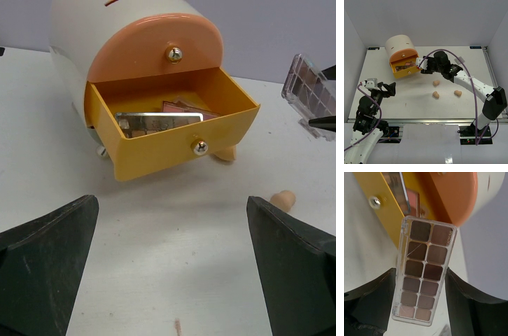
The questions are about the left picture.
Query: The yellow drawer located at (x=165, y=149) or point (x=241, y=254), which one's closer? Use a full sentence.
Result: Between point (x=241, y=254) and the yellow drawer located at (x=165, y=149), the lens is nearest to the yellow drawer located at (x=165, y=149).
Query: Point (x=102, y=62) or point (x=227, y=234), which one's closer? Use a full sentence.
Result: Between point (x=227, y=234) and point (x=102, y=62), the lens is nearest to point (x=102, y=62).
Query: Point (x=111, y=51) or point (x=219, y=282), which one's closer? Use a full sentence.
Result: Between point (x=219, y=282) and point (x=111, y=51), the lens is nearest to point (x=111, y=51).
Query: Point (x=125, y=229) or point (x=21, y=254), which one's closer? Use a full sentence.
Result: Between point (x=21, y=254) and point (x=125, y=229), the lens is nearest to point (x=21, y=254).
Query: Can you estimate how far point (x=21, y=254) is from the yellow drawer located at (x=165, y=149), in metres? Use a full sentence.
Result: The distance of the yellow drawer located at (x=165, y=149) from point (x=21, y=254) is about 0.27 meters.
